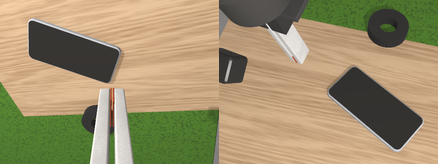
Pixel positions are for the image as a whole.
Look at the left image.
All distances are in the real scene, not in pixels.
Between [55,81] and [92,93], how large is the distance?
74mm

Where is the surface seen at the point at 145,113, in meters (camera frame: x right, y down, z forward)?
(0.070, 0.062, 0.345)

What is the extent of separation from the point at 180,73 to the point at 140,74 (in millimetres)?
62

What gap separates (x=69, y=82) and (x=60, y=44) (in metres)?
0.08

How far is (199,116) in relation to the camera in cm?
32.4

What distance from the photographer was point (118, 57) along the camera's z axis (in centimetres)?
27.4

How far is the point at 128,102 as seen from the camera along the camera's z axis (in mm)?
335

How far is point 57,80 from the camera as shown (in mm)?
335

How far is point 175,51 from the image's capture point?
0.26 m

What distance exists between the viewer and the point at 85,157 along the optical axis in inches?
18.85

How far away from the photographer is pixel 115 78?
0.31 m

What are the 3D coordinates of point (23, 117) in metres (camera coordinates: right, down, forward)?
(-0.204, 0.085, 0.422)

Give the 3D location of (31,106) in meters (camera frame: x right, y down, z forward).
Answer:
(-0.171, 0.053, 0.391)

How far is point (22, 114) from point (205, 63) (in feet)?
1.29

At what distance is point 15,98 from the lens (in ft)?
1.27

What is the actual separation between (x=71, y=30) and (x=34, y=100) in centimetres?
18.9

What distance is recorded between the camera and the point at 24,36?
0.29m
